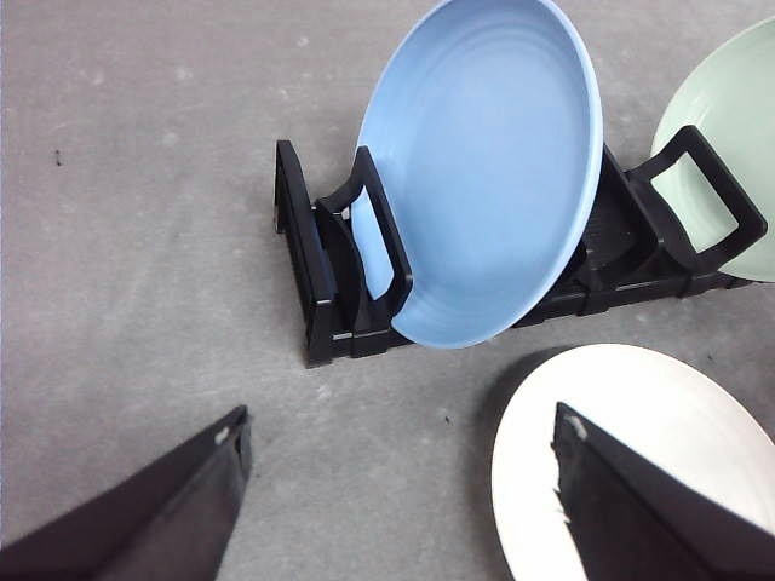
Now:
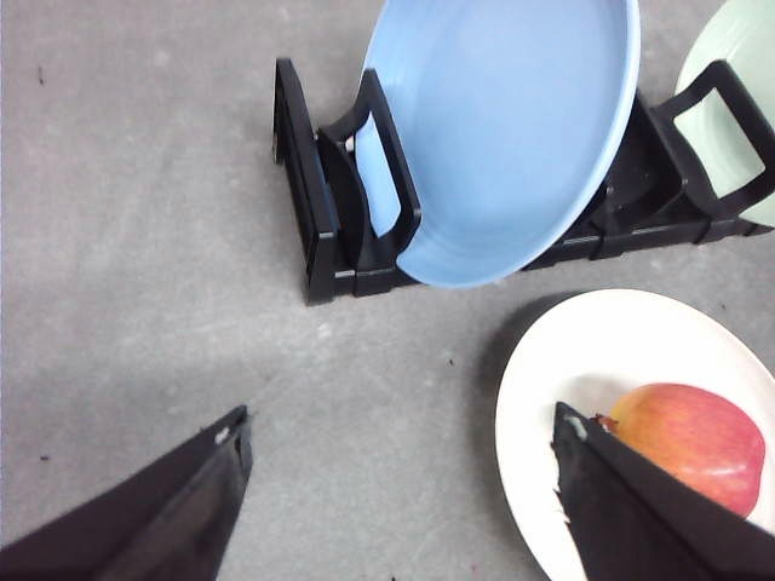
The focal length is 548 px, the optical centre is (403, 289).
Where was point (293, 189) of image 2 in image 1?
[293, 257]
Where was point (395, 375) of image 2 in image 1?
[392, 434]
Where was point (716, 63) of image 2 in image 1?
[686, 128]
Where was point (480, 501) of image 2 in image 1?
[479, 559]
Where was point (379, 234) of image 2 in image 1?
[375, 297]
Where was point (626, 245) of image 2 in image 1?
[611, 300]
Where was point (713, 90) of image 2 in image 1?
[685, 153]
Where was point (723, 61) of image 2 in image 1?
[692, 126]
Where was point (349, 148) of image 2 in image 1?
[345, 217]
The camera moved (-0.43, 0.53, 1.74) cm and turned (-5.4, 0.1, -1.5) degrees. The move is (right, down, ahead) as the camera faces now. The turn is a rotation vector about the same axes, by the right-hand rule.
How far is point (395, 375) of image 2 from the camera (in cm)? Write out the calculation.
Match in image 1: (392, 434)
Lens distortion: small
With the camera's turn undone = (392, 434) rotated by (5.4, -0.1, 1.5) degrees = (388, 380)
Parallax in x = 388 - 395 = -7 px, too small to triangulate
Estimated depth: about 32.9 cm
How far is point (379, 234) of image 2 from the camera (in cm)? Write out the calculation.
Match in image 1: (375, 297)
Lens distortion: small
With the camera's turn undone = (375, 297) rotated by (5.4, -0.1, 1.5) degrees = (374, 245)
Parallax in y = 245 - 234 = 11 px
Pixels from centre = 245 - 289 = -44 px
Depth = (focal length * move down - pixels from centre * move ahead) / parallax = (548 * 0.53 - (-44) * 1.74) / 11 = (290.44 - (-76.56)) / 11 = 367 / 11 = 33.4 cm
